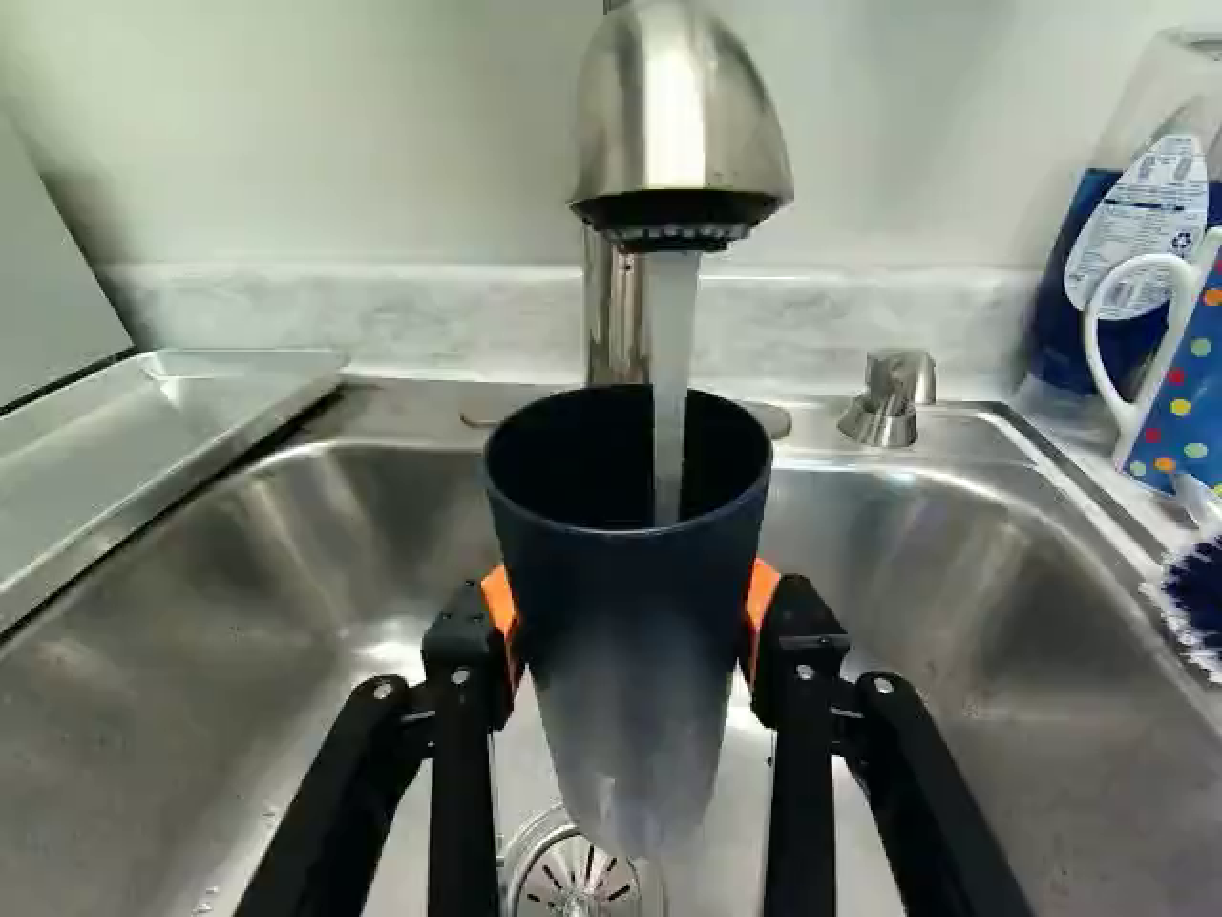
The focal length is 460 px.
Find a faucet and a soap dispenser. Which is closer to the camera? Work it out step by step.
Faucet: at (682, 115), depth ≈ 8.8 cm
Soap dispenser: at (890, 398), depth ≈ 32.0 cm
Depths: 8.8 < 32.0
Closer: faucet
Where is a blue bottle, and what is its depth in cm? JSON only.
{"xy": [1125, 251], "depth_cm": 27.9}
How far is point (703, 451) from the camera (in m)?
0.131
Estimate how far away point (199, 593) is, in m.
0.285
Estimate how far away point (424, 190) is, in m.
0.378
